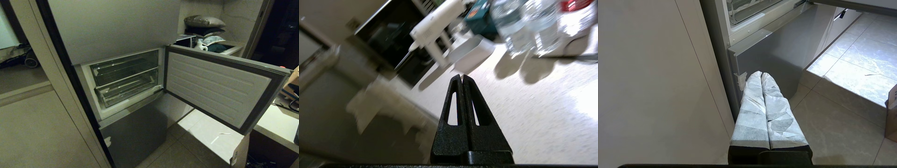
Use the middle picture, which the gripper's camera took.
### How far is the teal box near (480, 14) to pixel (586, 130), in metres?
0.475 m.

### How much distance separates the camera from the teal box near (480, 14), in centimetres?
56.5 cm.

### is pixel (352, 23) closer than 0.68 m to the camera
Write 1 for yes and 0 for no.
0

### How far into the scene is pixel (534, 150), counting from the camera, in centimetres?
27.9 cm.

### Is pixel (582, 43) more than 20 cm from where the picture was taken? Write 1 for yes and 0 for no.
1

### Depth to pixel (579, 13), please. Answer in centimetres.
36.8 cm.

